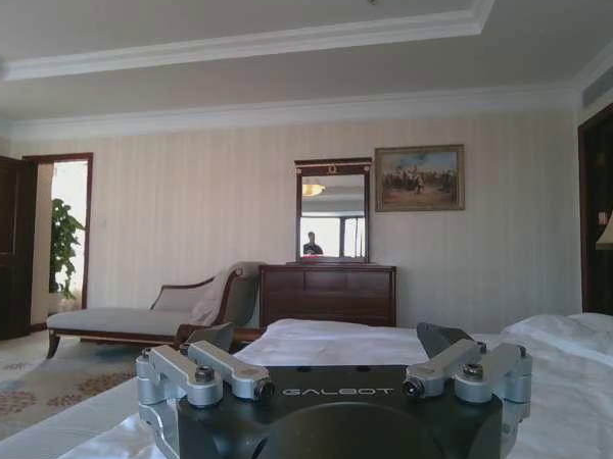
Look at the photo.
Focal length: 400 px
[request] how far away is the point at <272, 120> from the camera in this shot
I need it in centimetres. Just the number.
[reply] 405.0
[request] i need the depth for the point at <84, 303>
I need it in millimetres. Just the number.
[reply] 4294
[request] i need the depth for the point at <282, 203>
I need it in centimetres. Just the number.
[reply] 396.7
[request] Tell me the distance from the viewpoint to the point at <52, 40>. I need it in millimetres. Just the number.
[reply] 3084
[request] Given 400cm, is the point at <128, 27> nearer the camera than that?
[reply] Yes
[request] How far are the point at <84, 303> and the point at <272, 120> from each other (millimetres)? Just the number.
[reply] 2803
